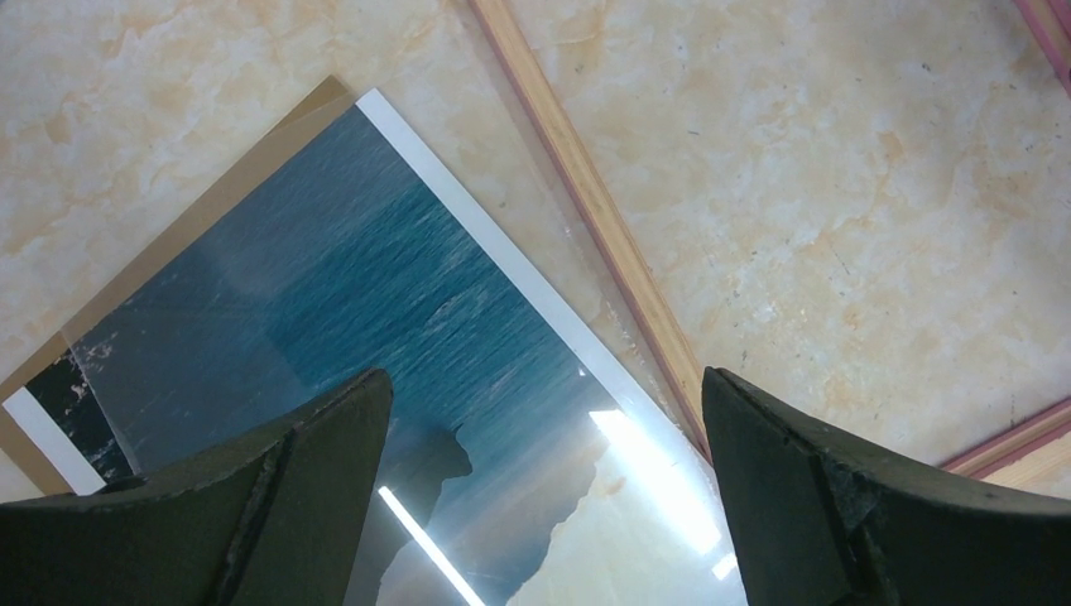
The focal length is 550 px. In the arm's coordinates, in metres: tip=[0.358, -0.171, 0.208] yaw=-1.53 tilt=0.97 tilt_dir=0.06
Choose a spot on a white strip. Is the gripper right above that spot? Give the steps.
White strip: at (68, 453)
Going straight down, the gripper lands at: (551, 364)
Offset right in the picture ≈ -0.296 m
Offset up in the picture ≈ -0.056 m
Picture right, in the arm's axes = (cos(yaw), sin(yaw)) = (cos(-1.53), sin(-1.53)) = (0.041, -0.999)
Picture up, in the arm's axes = (-sin(yaw), cos(yaw)) = (0.999, 0.041)
Move = offset right × picture right + offset up × picture up = -0.296 × (0.041, -0.999) + (-0.056) × (0.999, 0.041) = (-0.068, 0.293) m
New position = tip + move = (0.358, -0.171) + (-0.068, 0.293) = (0.290, 0.122) m
Length of the move = √((-0.068)² + 0.293²) = 0.301 m
Lined up (within 0.02 m)? 0.301 ≥ 0.02, so no
